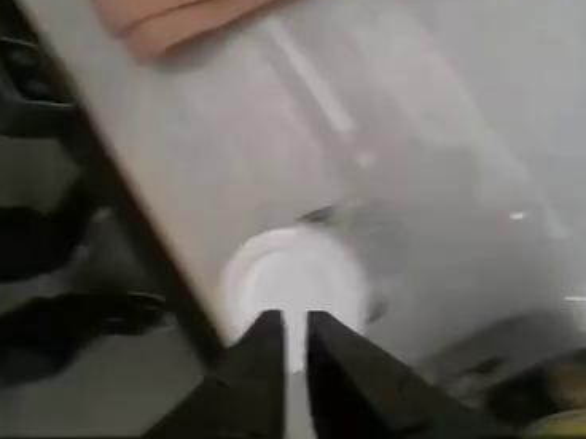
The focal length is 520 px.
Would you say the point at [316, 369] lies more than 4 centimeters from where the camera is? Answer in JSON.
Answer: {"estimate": true}
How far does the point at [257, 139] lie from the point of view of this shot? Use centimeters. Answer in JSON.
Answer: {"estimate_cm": 26.6}
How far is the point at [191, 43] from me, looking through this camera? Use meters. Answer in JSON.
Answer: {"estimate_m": 0.270}
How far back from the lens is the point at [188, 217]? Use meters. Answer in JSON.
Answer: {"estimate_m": 0.279}
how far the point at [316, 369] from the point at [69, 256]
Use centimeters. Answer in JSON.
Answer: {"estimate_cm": 126.7}
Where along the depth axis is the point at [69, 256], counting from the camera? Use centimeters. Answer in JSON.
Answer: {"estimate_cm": 123.1}
